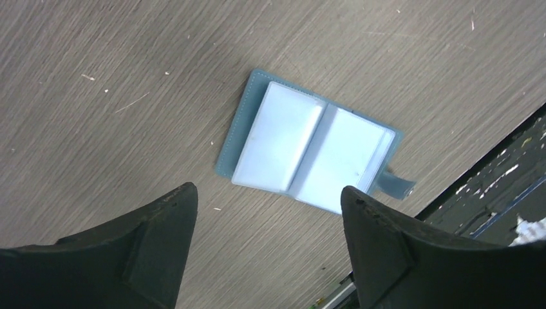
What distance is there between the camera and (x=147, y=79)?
0.794 feet

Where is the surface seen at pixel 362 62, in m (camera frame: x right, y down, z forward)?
(0.081, -0.085, 0.251)

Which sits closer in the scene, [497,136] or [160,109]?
[160,109]

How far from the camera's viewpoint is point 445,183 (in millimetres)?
295

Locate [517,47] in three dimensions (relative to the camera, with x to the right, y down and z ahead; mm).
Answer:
(228, -101, 257)

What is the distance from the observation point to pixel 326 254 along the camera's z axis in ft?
1.019

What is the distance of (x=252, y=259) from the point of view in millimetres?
305

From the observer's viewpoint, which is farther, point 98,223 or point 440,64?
point 98,223

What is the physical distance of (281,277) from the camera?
1.034ft

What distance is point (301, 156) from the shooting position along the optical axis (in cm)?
26.4

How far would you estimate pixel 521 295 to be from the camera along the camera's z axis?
46 mm

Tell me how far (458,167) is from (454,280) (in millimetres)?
282

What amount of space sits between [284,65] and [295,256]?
201 millimetres

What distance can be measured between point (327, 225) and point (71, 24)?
298 millimetres

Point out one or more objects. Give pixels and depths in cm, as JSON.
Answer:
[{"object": "open card holder", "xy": [286, 145], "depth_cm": 25.5}]

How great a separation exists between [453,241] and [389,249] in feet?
0.067

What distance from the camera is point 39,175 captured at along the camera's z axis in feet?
0.852

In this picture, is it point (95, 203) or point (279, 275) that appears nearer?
point (95, 203)
